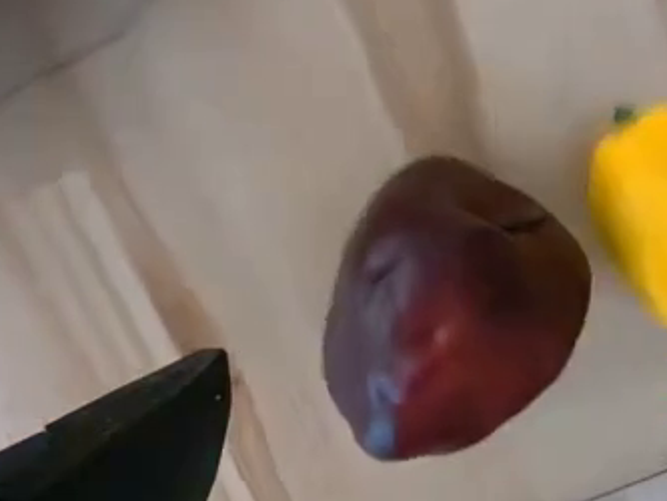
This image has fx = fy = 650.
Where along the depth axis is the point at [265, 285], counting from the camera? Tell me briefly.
The depth is 0.211 m.
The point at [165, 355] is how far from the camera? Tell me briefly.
It's roughly 0.220 m from the lens.
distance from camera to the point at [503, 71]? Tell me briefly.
Its depth is about 0.189 m.
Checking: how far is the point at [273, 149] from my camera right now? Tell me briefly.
Roughly 0.203 m from the viewpoint.
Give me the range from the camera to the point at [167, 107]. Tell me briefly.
Around 0.205 m.
